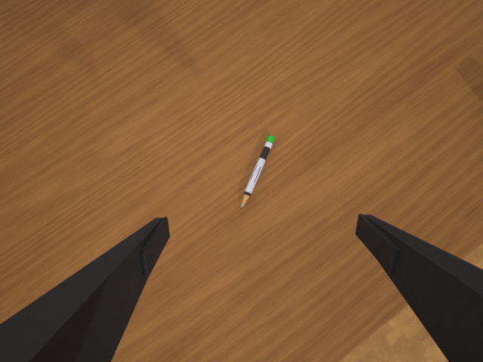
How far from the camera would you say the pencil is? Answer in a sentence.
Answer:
That's 25.2 cm.
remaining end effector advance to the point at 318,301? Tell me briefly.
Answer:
Looks like 6.2 cm.
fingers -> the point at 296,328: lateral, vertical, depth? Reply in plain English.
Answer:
4.1 cm right, 13.9 cm down and 5.1 cm forward in the gripper frame.
